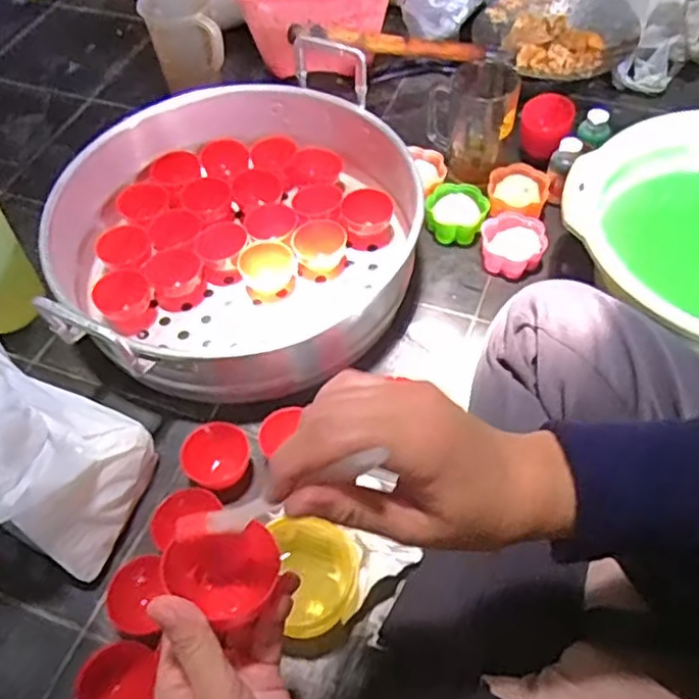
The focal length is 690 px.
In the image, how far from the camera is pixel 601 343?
0.495 m

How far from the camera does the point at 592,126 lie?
75.9cm

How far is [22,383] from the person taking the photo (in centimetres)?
54.9

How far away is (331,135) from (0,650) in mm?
592

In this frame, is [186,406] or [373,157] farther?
[373,157]

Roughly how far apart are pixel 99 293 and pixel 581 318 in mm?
455

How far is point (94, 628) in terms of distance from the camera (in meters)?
0.531

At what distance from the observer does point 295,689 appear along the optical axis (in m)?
0.501

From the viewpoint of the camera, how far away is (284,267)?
2.377 feet

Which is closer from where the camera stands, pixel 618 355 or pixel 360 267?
pixel 618 355

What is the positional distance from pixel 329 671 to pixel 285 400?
0.245 m

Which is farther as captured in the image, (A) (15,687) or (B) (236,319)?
(B) (236,319)

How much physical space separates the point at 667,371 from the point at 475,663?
0.251 meters

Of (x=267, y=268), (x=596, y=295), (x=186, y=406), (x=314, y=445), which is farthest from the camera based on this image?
(x=267, y=268)

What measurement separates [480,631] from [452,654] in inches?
1.06

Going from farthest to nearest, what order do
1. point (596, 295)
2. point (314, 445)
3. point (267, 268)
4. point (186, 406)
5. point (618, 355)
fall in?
point (267, 268) → point (186, 406) → point (596, 295) → point (618, 355) → point (314, 445)

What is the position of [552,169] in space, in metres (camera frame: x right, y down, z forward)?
(0.220, -0.195, 0.744)

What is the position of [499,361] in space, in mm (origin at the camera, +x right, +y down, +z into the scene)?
(115, 9, 525)

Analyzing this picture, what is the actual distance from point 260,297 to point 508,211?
0.922 feet

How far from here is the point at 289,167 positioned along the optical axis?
78.6cm

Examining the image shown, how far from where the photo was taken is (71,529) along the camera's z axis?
533 millimetres

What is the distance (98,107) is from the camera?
0.907m

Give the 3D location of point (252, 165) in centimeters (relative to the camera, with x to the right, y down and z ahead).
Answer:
(-11.0, -20.8, 77.8)
